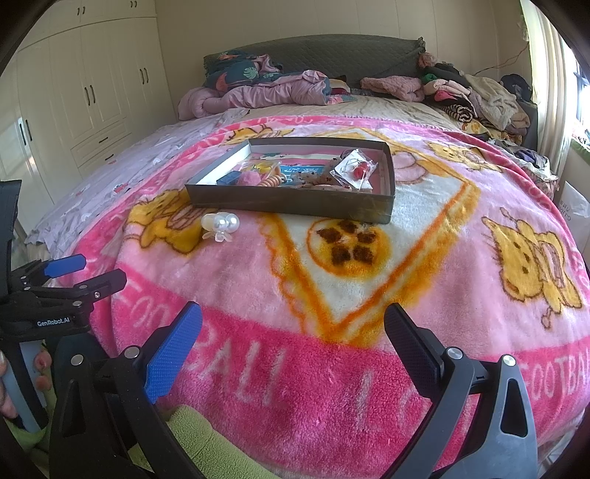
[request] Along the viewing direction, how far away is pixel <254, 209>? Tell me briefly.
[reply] The distance from the camera to pixel <254, 209> is 31 centimetres.
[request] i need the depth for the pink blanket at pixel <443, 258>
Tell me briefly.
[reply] The pink blanket at pixel <443, 258> is at a depth of 20 centimetres.
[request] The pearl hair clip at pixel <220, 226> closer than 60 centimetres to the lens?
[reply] yes
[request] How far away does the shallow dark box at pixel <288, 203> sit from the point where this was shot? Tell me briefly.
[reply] The shallow dark box at pixel <288, 203> lies at roughly 28 centimetres from the camera.
